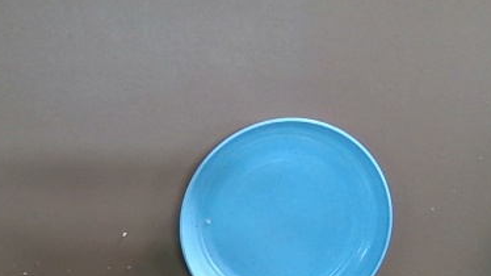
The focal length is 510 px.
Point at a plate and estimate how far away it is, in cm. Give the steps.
Pixel: (285, 217)
Endpoints: (180, 222), (391, 222)
Size in the image = 391 - 180 = 211 px
Physical size ≈ 19.7 cm
Depth = focal length × physical size / size in the image = 510 × 19.7 / 211 = 47.6 cm
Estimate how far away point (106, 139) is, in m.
0.468
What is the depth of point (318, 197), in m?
0.484
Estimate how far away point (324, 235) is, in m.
0.492
